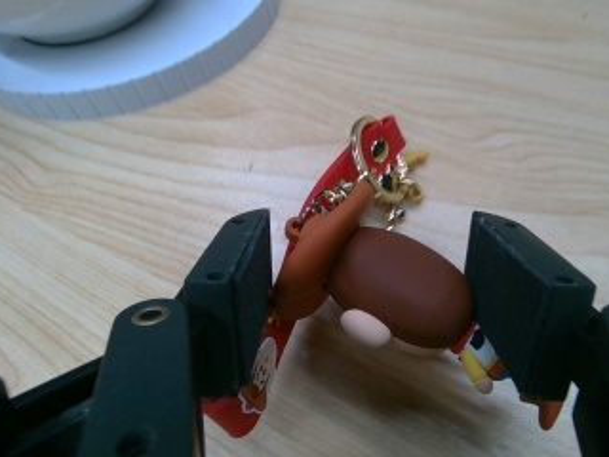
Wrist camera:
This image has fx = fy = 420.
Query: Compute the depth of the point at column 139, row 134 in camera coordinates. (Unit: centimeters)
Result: about 18.4 cm
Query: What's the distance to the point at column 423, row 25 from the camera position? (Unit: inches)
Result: about 7.9 in
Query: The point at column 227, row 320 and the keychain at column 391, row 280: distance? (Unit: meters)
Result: about 0.037 m
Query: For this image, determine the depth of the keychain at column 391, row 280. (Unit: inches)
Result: about 3.5 in
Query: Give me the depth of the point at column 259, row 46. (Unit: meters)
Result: about 0.207 m
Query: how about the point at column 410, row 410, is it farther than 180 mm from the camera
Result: no
